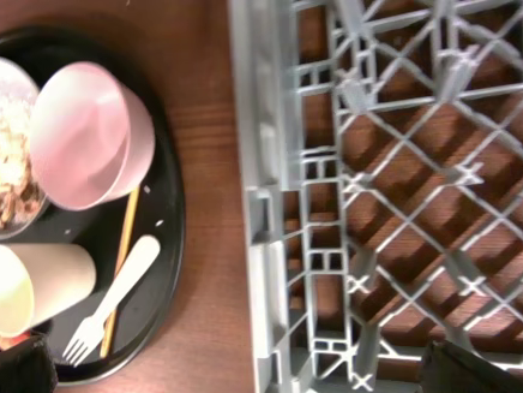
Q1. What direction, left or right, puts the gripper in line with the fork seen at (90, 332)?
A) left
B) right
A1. A

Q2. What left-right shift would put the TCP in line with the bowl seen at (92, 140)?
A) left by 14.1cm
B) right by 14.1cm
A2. A

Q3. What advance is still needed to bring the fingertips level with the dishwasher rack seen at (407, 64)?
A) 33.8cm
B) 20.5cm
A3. B

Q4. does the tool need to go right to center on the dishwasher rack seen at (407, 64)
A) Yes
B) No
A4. A

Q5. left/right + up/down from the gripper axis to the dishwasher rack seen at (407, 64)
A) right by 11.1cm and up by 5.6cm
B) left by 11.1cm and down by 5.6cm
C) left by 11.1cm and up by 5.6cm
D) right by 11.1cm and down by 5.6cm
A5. A

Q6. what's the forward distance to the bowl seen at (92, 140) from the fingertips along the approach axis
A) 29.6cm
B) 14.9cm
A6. A

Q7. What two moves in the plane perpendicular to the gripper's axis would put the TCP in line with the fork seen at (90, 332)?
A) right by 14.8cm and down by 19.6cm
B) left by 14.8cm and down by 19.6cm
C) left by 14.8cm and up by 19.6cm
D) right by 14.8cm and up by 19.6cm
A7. B

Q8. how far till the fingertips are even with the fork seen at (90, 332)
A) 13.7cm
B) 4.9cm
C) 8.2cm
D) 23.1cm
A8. D

